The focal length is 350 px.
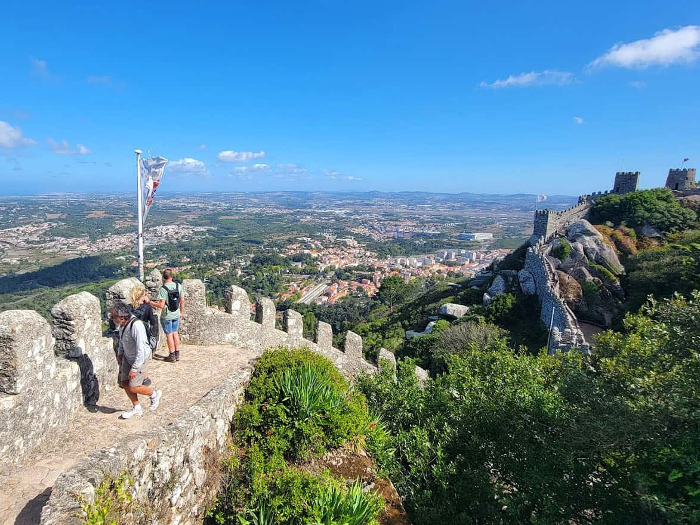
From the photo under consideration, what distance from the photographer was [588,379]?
6.83m

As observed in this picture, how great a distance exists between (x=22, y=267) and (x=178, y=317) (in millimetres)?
59276

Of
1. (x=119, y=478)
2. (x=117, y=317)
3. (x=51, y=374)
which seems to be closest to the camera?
(x=119, y=478)

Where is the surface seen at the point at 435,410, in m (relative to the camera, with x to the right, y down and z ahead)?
(1.82, 3.24, 7.78)

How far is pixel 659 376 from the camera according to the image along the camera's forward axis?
587 centimetres

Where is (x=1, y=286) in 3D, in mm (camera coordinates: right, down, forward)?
(-39812, 2804, 37158)

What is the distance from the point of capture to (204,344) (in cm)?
747

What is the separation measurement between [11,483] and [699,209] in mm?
40081

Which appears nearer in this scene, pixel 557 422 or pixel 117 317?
pixel 117 317

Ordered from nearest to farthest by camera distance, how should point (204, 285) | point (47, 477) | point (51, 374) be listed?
1. point (47, 477)
2. point (51, 374)
3. point (204, 285)

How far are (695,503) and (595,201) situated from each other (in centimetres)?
3782

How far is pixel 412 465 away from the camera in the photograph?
19.6ft

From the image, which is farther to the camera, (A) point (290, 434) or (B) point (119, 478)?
(A) point (290, 434)

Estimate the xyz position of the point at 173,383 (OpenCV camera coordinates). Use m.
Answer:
(-2.93, 2.00, 5.58)

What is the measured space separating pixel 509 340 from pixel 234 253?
6748 cm

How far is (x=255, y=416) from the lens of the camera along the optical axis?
4860 mm

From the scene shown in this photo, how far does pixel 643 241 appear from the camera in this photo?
90.2 feet

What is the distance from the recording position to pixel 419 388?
8.73m

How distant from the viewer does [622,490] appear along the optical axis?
15.8ft

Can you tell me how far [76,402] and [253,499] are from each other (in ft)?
9.04

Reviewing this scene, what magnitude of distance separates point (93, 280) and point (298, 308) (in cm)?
2797

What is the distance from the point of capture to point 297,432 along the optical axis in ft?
16.0

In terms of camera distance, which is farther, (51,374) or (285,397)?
(285,397)
